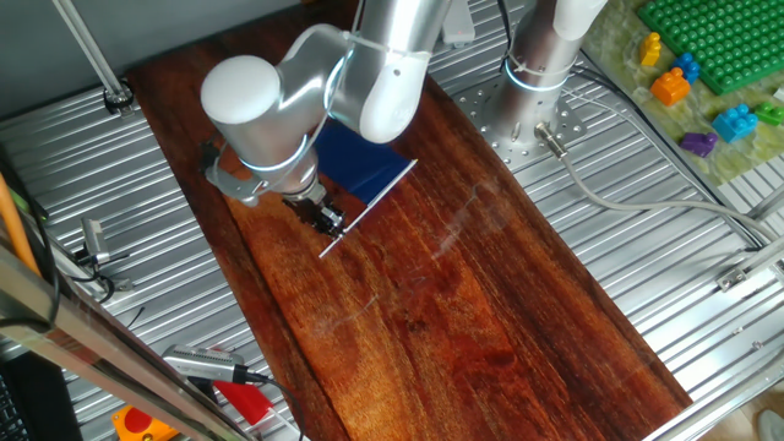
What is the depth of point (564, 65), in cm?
102.7
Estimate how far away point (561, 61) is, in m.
1.015
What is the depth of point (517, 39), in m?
1.031
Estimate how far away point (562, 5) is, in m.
0.886
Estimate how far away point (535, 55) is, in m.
1.011
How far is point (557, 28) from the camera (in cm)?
94.2
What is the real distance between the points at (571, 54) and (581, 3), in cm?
13.6
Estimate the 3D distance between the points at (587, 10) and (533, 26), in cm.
9.7
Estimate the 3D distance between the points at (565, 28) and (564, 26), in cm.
0.8
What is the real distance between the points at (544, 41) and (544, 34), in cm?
1.2
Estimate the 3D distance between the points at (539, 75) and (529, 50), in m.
0.055
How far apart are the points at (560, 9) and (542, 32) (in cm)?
7.4
